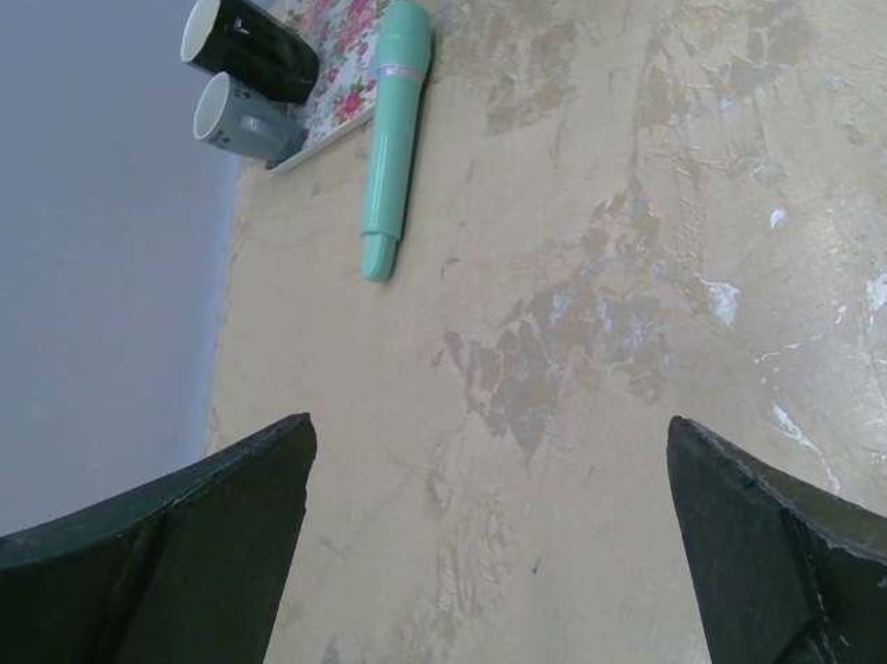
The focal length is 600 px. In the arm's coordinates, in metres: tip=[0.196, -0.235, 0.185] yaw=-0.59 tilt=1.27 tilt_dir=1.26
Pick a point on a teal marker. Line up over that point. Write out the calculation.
Teal marker: at (403, 38)
Going straight down, the gripper lands at: (751, 479)
Offset right in the image ≈ -0.217 m
Offset up in the image ≈ 0.355 m
Image right, in the arm's axes = (cos(yaw), sin(yaw)) = (cos(-0.59), sin(-0.59)) = (0.831, -0.556)
Image up, in the arm's axes = (-sin(yaw), cos(yaw)) = (0.556, 0.831)
Move = offset right × image right + offset up × image up = -0.217 × (0.831, -0.556) + 0.355 × (0.556, 0.831) = (0.017, 0.416) m
Goal = tip + move = (0.196, -0.235) + (0.017, 0.416) = (0.213, 0.181) m
Distance to move = √(0.017² + 0.416²) = 0.416 m
Lined up before moving (within 0.02 m)? 0.416 ≥ 0.02, so no
